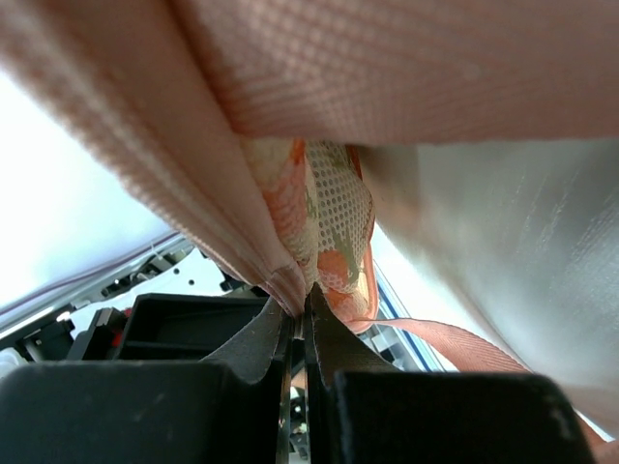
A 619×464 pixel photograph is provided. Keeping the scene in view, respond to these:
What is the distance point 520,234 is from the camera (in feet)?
0.306

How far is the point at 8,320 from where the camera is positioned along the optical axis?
83.8 cm

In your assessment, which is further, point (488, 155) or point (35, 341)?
point (35, 341)

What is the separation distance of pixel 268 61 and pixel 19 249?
2.831 feet

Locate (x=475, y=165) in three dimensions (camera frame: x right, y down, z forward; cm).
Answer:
(4.4, -1.8, 9.9)

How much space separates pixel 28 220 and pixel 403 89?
811 mm

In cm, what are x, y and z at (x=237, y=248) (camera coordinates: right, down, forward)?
(-1.8, 0.3, 9.3)

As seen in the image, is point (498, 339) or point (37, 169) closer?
point (498, 339)

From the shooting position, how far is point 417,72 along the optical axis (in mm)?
64

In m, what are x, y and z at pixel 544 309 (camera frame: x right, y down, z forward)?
(0.064, 0.020, 0.102)

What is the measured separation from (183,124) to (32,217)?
77.7 cm

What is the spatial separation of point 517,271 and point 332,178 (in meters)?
0.085

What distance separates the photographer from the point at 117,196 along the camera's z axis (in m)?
0.720

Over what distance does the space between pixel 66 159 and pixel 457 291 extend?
2.211 ft

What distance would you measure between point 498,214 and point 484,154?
0.65 inches

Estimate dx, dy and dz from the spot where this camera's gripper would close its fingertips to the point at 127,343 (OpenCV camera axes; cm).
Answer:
(-8.1, 3.0, 2.5)

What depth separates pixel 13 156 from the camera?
0.586 metres

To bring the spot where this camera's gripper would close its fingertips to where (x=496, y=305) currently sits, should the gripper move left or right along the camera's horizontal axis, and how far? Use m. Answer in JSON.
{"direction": "right", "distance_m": 0.069}

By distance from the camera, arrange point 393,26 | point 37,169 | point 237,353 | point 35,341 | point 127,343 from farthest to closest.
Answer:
point 37,169, point 35,341, point 127,343, point 237,353, point 393,26

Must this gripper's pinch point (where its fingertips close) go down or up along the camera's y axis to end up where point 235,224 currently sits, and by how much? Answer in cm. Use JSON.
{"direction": "up", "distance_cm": 2.3}

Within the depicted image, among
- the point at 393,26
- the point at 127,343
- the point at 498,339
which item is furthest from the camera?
the point at 127,343

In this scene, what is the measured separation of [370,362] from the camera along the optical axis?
75mm

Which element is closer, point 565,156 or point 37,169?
point 565,156

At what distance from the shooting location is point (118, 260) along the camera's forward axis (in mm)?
852

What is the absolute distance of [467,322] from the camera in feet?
0.570

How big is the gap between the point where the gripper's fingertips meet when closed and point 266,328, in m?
0.055

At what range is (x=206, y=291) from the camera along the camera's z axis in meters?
0.442
